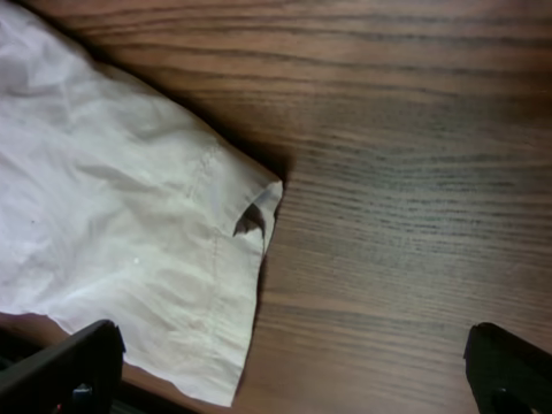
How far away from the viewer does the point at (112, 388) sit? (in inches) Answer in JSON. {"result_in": 3.7}
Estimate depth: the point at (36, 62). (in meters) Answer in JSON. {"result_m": 0.196}
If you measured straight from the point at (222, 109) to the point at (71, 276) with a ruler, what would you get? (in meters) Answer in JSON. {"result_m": 0.213}
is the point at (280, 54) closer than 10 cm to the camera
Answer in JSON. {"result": false}
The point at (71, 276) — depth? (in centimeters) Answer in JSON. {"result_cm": 29.8}
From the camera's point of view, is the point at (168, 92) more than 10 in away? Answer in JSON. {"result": false}
